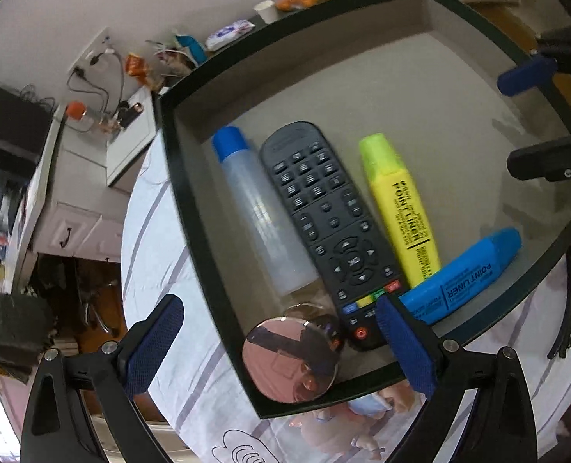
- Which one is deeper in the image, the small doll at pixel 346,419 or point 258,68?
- Point 258,68 is farther.
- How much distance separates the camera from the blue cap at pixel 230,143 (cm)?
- The camera is 15.9 centimeters from the blue cap at pixel 230,143.
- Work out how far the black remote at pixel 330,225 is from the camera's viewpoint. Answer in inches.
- Close to 5.3 inches.
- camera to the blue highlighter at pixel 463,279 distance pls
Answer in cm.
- Looks like 9.9 centimeters.
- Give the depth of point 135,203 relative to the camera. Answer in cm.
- 21.9 centimeters from the camera.
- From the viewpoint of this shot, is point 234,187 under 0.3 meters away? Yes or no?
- Yes.
